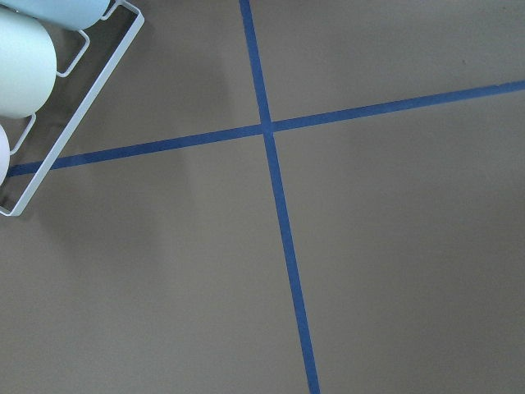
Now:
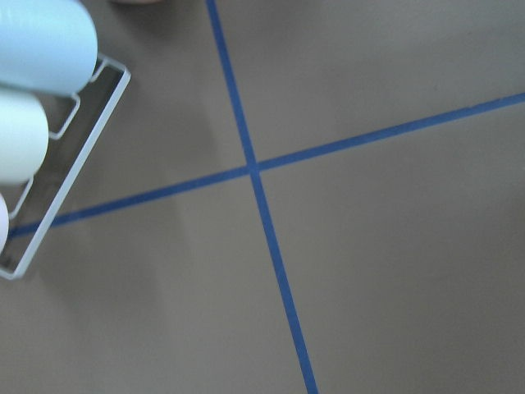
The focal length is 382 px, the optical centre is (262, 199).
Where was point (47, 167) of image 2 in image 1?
[51, 106]
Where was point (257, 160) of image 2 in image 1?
[272, 120]
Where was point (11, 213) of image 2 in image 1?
[11, 149]
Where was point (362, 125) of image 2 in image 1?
[385, 94]
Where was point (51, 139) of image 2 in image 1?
[58, 77]
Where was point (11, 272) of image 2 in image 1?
[9, 209]
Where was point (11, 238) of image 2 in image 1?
[10, 176]
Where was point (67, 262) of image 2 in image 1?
[67, 207]
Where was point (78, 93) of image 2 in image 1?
[88, 31]
